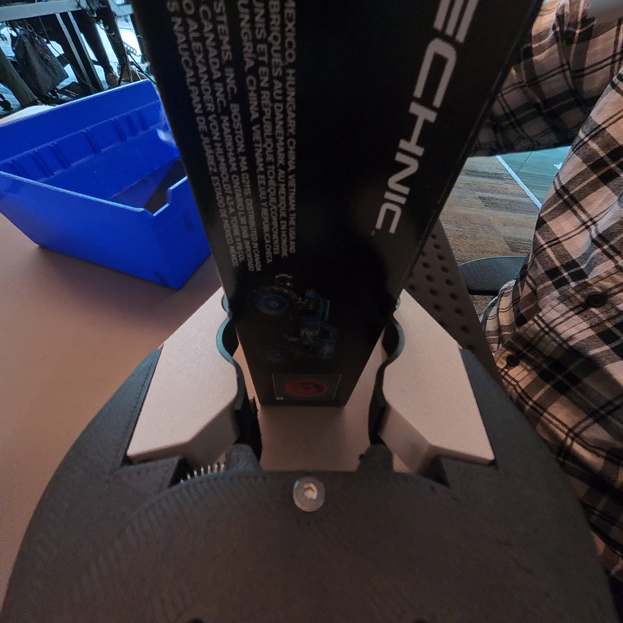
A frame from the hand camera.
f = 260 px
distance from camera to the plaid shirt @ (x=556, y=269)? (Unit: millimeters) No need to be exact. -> 254
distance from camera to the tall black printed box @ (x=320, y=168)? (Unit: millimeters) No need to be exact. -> 62
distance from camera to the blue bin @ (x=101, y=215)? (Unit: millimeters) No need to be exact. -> 211
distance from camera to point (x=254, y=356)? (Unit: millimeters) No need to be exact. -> 133
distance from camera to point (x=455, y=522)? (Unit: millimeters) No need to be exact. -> 45
